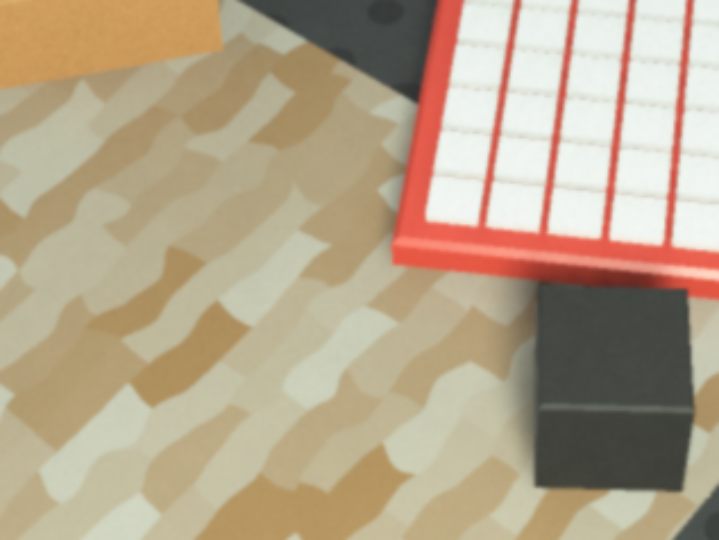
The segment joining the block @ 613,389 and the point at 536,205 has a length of 9.2 cm.
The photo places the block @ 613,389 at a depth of 62.2 cm.
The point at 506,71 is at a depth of 73.5 cm.
